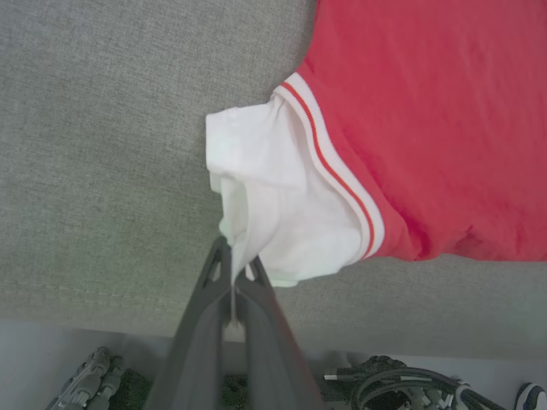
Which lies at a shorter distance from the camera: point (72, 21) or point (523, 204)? point (72, 21)
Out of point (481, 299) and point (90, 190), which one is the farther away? point (481, 299)
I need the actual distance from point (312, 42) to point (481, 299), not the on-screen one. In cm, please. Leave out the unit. 26.6
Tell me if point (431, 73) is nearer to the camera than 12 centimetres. No
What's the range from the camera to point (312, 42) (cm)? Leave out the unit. 18.2
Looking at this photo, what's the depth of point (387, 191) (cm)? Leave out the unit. 18.4
